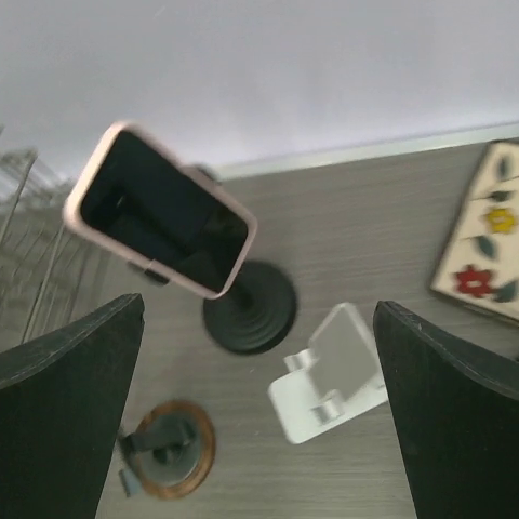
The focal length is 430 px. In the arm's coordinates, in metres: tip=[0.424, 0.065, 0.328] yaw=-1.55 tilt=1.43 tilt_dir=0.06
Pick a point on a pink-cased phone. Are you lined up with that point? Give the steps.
Pink-cased phone: pixel (74, 222)
Spot straight below the gripper: (347, 440)
Error right in the image: about -0.119 m
Error up in the image: about 0.081 m
Image right, in the arm's axes = (cos(yaw), sin(yaw)) = (cos(-1.55), sin(-1.55)) = (0.021, -1.000)
Image up, in the arm's axes = (-sin(yaw), cos(yaw)) = (1.000, 0.021)
Move = error right * image right + error up * image up = -0.119 * (0.021, -1.000) + 0.081 * (1.000, 0.021) = (0.079, 0.121) m
Goal = tip + move = (0.424, 0.065) + (0.079, 0.121) = (0.503, 0.186) m
Distance to move = sqrt(0.079^2 + 0.121^2) = 0.145 m
Lined up (within 0.02 m)? 0.145 >= 0.02, so no
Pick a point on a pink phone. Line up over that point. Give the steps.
Pink phone: pixel (156, 211)
Spot straight below the gripper: (347, 440)
Error right in the image: about -0.092 m
Error up in the image: about 0.112 m
Image right, in the arm's axes = (cos(yaw), sin(yaw)) = (cos(-1.55), sin(-1.55)) = (0.021, -1.000)
Image up, in the arm's axes = (-sin(yaw), cos(yaw)) = (1.000, 0.021)
Move = error right * image right + error up * image up = -0.092 * (0.021, -1.000) + 0.112 * (1.000, 0.021) = (0.110, 0.094) m
Goal = tip + move = (0.424, 0.065) + (0.110, 0.094) = (0.534, 0.159) m
Distance to move = sqrt(0.110^2 + 0.094^2) = 0.145 m
Already lined up (within 0.02 m)? 0.145 >= 0.02, so no
